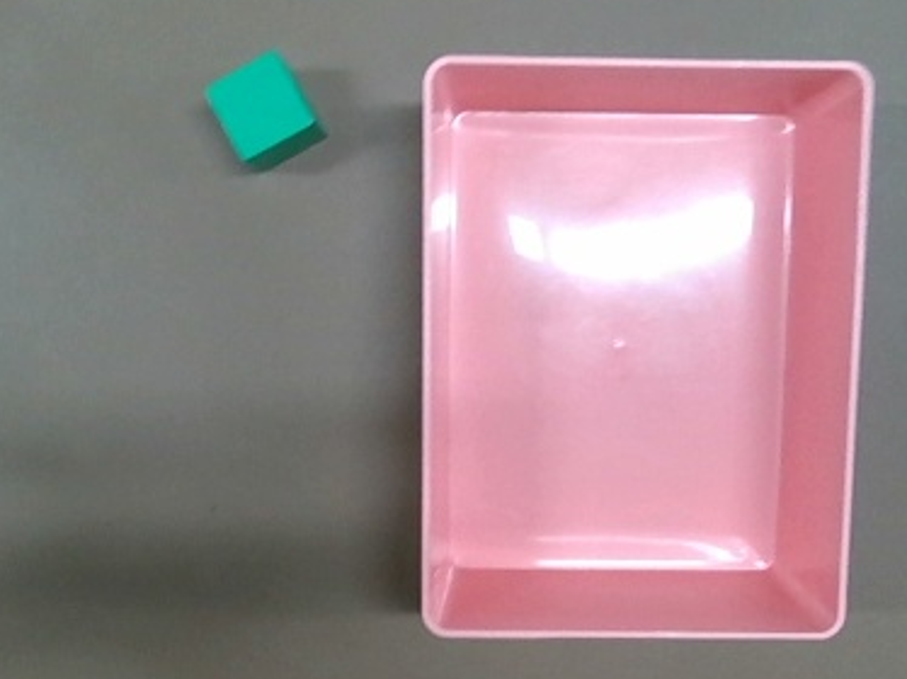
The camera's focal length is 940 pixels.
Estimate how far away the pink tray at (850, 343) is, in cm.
52.9
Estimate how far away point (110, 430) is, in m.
0.62
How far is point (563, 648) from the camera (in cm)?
63.8
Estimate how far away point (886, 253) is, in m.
0.61
